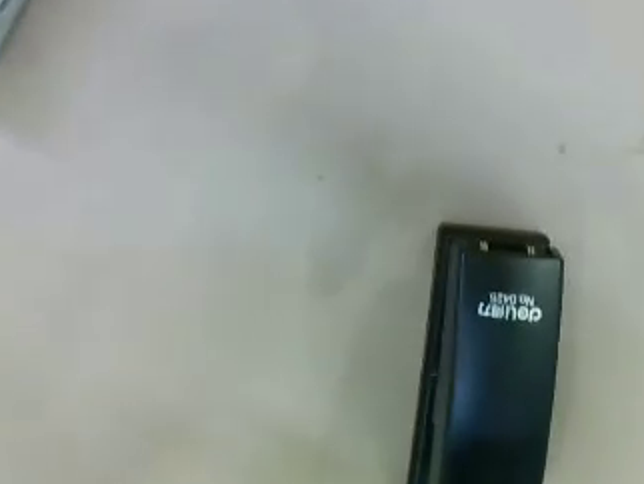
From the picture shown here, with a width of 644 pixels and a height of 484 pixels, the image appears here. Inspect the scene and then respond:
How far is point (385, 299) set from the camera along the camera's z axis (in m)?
0.214

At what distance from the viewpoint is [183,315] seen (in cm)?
21.9

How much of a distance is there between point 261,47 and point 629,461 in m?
0.177

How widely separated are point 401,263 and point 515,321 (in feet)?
0.155

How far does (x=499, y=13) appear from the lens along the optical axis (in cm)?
19.5

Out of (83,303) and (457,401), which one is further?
(83,303)

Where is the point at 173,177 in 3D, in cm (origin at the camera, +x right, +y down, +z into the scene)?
(-4.4, -2.0, 21.1)

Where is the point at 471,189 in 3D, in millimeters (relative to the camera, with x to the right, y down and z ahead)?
(43, -16, 206)

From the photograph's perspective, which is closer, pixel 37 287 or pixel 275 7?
pixel 275 7

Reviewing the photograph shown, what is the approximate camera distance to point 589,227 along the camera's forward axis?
0.674 feet

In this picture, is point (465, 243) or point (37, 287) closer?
point (465, 243)

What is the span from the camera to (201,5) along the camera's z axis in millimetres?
200

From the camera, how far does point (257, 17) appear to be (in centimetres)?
20.0

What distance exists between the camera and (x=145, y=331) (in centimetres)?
22.1

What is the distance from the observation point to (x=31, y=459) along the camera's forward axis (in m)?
0.234

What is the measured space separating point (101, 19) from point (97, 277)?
0.079 meters

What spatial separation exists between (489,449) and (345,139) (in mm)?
94

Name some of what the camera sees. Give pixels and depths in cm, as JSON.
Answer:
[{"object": "worktop", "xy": [195, 231], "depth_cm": 21.4}]
